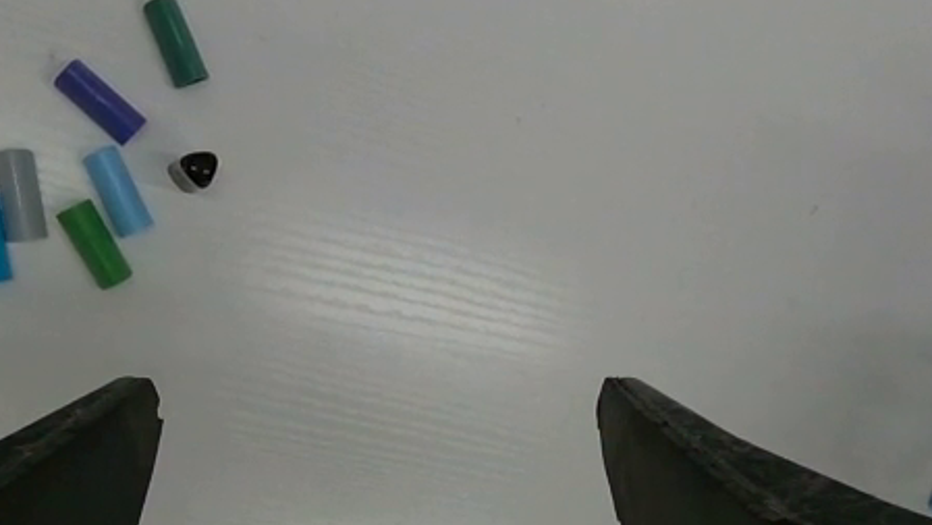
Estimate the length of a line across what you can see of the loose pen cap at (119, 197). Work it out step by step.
Actual span ≈ 3.1 cm
Edge pixels: (96, 150), (137, 234)
Apparent span = sqrt((137 - 96)^2 + (234 - 150)^2) = 93 px
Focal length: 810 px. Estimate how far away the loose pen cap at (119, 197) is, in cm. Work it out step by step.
Distance from the camera = focal length * actual span / apparent span = 810 * 3.1 / 93 = 27.0 cm
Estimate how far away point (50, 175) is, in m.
0.27
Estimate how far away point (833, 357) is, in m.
0.43
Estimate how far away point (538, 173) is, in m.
0.35
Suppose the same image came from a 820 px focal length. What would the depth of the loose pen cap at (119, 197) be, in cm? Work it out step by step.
Distance from the camera = focal length * actual span / apparent span = 820 * 3.1 / 93 = 27.3 cm
